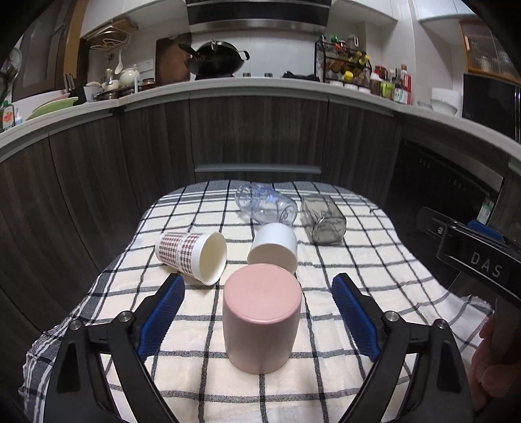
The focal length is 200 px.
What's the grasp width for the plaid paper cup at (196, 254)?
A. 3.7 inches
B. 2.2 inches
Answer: B. 2.2 inches
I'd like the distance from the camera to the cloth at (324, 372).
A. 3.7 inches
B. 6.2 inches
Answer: B. 6.2 inches
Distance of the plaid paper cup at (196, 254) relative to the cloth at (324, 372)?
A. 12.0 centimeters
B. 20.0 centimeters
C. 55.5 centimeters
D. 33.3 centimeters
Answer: B. 20.0 centimeters
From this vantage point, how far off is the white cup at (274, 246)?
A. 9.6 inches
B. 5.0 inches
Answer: A. 9.6 inches
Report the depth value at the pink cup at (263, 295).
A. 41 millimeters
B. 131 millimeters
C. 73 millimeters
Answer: B. 131 millimeters
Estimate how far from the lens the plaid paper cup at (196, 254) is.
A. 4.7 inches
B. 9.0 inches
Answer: B. 9.0 inches
